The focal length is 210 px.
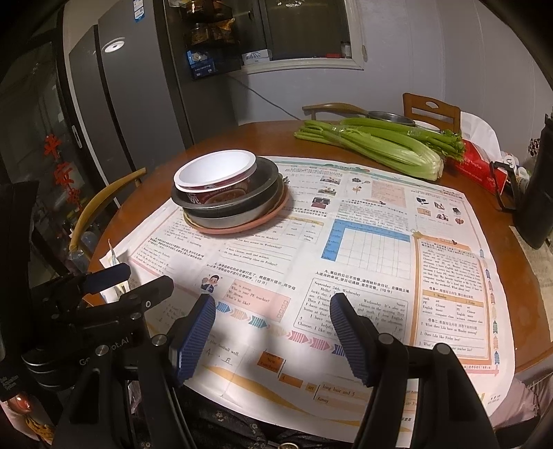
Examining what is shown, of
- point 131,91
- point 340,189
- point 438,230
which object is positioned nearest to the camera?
point 438,230

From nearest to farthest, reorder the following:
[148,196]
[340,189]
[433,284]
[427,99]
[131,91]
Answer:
[433,284] → [340,189] → [148,196] → [131,91] → [427,99]

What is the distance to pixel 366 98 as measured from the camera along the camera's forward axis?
1.074 m

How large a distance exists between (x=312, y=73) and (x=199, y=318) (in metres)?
1.513

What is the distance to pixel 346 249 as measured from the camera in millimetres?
239

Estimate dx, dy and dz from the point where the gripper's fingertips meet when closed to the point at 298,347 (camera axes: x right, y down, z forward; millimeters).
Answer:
(20, 56, 38)

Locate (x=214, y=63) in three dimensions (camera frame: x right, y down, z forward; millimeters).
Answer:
(-298, -885, 744)

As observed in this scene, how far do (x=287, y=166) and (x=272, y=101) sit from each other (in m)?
1.184

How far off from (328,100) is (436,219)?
129.4 cm

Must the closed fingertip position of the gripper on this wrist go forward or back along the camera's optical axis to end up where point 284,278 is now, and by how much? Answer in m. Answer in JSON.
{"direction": "forward", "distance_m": 0.091}

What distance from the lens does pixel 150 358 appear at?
61 millimetres

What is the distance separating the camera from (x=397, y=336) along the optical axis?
0.157 m

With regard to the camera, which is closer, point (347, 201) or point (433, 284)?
point (433, 284)

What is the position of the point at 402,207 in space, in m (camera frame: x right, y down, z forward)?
(0.199, -0.052, 0.285)

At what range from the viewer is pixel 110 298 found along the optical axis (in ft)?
0.658

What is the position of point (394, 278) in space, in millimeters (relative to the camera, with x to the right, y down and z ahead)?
(130, 40, 201)

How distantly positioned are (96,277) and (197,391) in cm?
13.9

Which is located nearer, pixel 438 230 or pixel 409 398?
pixel 409 398

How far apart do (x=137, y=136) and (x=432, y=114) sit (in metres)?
1.769

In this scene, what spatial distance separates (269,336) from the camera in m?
0.178

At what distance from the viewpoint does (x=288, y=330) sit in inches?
7.09

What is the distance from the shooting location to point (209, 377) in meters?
0.154

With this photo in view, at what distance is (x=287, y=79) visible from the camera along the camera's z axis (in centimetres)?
111.7

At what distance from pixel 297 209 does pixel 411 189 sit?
8.74 inches

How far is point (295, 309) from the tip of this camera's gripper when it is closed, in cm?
7.4

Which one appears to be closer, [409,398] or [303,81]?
[409,398]

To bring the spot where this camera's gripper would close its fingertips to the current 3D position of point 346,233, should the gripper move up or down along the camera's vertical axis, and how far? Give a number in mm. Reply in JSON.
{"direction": "up", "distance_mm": 46}
